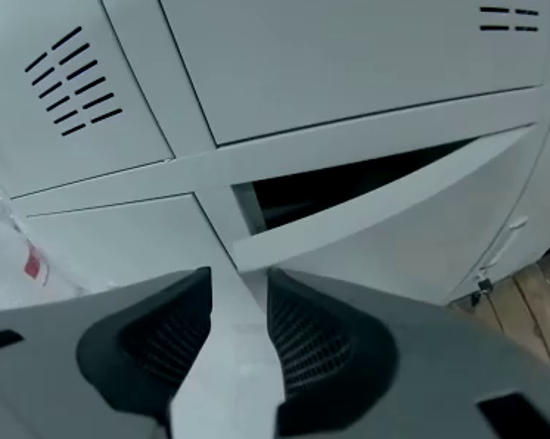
The estimated depth of point (84,125) from the camera is 11.2 cm.
In this image, the depth of point (263,140) is roughly 13.1 cm.
The image puts point (217,217) at a depth of 18.3 cm.
From the camera's viewpoint, the farther of point (360,52) and point (120,230) is point (120,230).
Measured point to point, point (263,140) and point (217,217) are 8.2 cm apart.
Point (270,71) appears at a camera distance of 10.0 cm.
